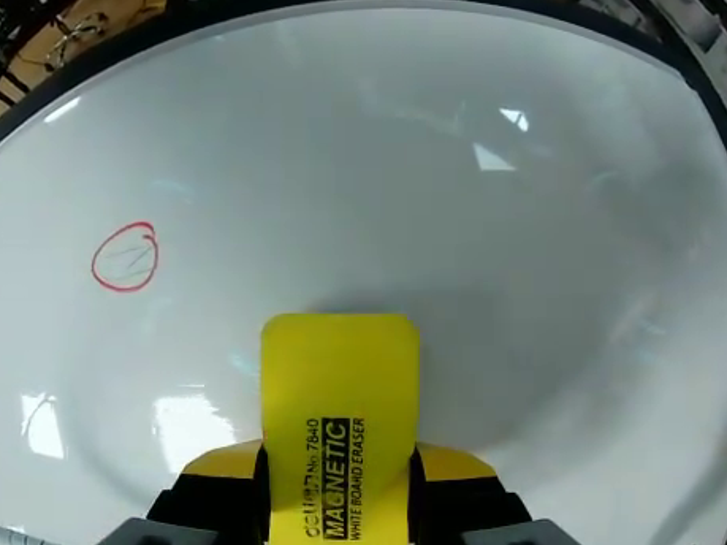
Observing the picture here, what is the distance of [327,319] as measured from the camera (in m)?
0.091

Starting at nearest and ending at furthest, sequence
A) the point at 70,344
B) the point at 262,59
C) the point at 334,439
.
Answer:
1. the point at 334,439
2. the point at 70,344
3. the point at 262,59

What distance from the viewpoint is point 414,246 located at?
131 mm

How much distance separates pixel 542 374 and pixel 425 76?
0.495 ft

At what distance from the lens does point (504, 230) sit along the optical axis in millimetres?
134

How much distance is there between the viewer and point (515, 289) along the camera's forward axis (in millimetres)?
129

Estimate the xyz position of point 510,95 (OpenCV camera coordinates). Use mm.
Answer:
(80, -96, 149)

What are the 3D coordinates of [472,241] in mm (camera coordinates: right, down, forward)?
(45, -13, 132)

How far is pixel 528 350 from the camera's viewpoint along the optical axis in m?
0.125

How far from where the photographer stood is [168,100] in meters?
0.144

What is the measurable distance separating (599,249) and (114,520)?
28.5 cm

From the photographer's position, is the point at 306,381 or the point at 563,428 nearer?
the point at 306,381

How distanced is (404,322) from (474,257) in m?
0.055

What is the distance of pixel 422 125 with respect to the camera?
142 mm

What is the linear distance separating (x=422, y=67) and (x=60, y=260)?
0.219 meters

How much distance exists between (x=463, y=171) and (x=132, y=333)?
16.3 cm

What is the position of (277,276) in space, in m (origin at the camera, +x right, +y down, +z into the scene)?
(-0.033, 0.001, 0.128)

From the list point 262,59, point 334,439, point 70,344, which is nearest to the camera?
point 334,439

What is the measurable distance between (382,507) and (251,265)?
0.100 m

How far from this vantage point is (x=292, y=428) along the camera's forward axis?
83mm

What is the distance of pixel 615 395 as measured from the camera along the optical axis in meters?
0.122

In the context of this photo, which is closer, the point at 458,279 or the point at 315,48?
the point at 458,279
